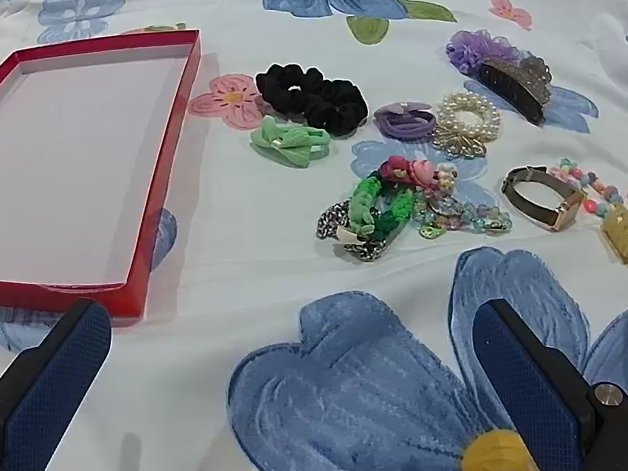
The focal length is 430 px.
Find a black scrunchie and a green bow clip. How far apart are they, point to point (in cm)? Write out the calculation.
Black scrunchie: at (333, 108), depth ≈ 32.1 cm
Green bow clip: at (298, 146), depth ≈ 30.4 cm
Gap in the image plane ≈ 4.0 cm
Depth gap = 32.1 - 30.4 = 1.7 cm
Distance = √(gap in the image plane² + depth gap²) = √(4.0² + 1.7²) = 4.3 cm
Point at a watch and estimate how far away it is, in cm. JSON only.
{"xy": [556, 219], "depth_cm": 26.1}
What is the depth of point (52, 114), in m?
0.333
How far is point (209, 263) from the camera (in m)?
0.231
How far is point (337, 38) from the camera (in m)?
0.431
